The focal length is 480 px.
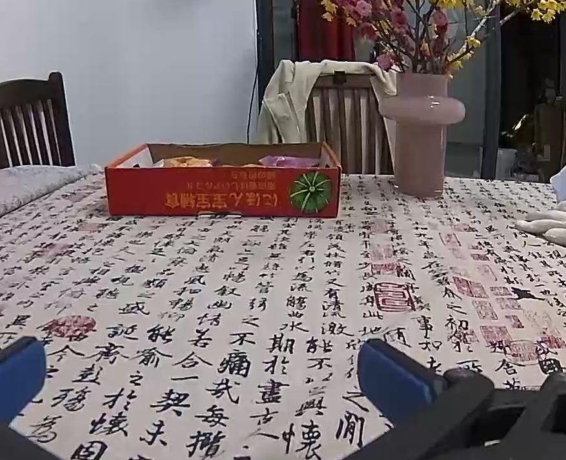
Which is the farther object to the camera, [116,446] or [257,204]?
[257,204]

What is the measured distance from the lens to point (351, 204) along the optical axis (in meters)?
0.707

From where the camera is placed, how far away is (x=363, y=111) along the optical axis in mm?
1532

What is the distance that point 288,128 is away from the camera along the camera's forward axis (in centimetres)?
147.8

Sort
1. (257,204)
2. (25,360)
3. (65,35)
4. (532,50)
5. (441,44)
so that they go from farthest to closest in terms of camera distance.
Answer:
(532,50), (65,35), (441,44), (257,204), (25,360)

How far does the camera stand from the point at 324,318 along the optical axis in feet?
1.266

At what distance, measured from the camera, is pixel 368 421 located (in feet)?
0.870

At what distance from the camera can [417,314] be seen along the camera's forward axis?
0.389 m

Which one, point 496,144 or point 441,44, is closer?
point 441,44

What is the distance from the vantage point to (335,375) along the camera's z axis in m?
0.311

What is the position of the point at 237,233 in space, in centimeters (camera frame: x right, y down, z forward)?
(-5.4, 0.5, 57.3)

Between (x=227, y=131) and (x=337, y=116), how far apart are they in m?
0.733

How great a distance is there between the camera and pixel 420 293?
429 mm

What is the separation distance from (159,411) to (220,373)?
0.177 ft

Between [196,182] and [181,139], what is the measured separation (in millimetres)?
1564

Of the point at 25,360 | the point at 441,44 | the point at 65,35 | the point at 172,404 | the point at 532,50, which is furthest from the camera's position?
the point at 532,50

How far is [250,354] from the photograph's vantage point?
0.334 meters

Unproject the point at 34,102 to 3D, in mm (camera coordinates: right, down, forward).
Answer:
(-712, -376, 1228)

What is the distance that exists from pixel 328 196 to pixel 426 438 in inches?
22.42

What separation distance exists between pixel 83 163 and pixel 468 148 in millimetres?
1860

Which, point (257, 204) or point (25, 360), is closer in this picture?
point (25, 360)

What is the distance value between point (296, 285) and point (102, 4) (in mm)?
1710

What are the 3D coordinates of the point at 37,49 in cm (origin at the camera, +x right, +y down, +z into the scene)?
(-73.2, -56.2, 125.6)
